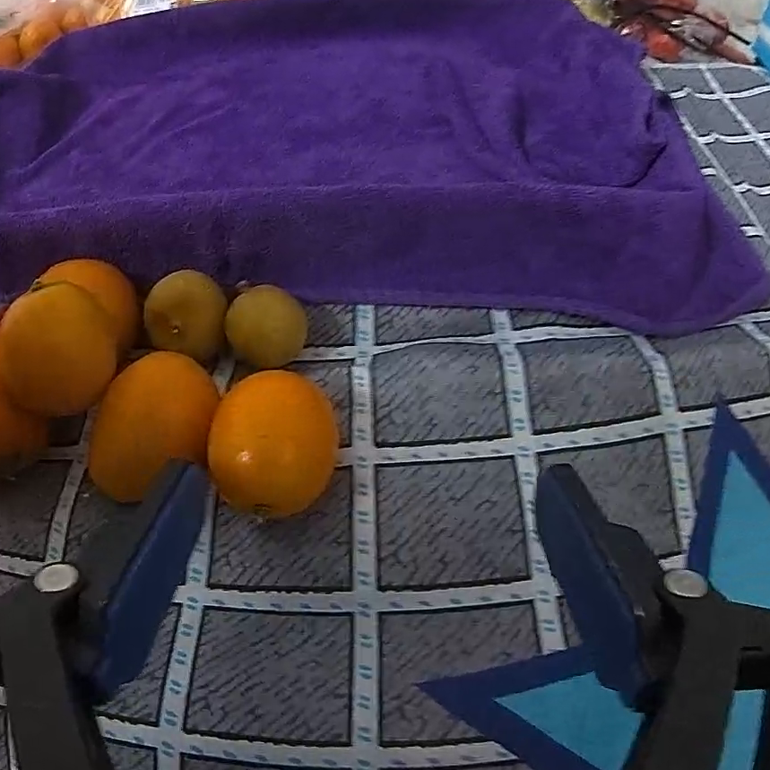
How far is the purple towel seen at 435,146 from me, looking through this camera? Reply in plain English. From the lens, the purple towel seen at 435,146 is about 22.2 centimetres away.
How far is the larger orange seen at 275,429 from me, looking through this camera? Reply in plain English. From the lens, the larger orange seen at 275,429 is about 12.5 centimetres away.
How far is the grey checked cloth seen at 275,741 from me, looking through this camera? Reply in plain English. From the lens, the grey checked cloth seen at 275,741 is about 9.3 centimetres away.
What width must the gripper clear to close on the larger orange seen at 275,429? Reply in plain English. The width of the larger orange seen at 275,429 is 3.1 centimetres.
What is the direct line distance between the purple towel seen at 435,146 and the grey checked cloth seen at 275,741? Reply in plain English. The purple towel seen at 435,146 and the grey checked cloth seen at 275,741 are 21.4 centimetres apart.
